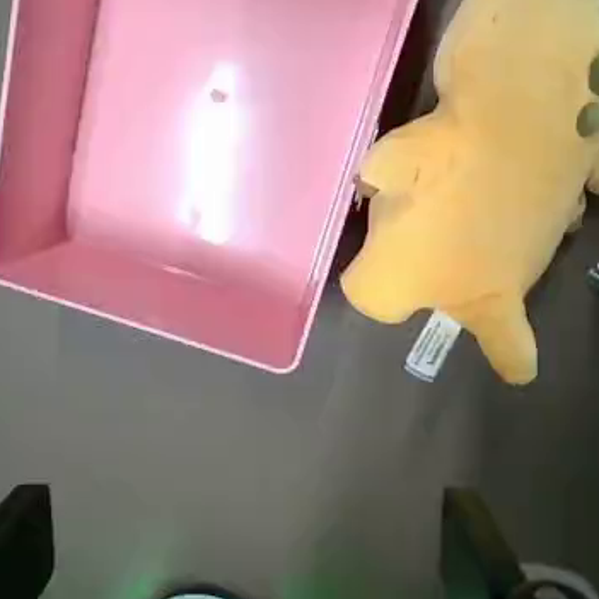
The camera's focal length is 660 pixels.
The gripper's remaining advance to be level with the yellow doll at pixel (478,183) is 25 cm.
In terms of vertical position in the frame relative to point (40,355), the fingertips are further down.
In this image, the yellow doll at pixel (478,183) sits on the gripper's right.
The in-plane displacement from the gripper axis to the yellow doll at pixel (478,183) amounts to 12 cm right and 8 cm up.
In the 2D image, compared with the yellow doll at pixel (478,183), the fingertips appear lower.
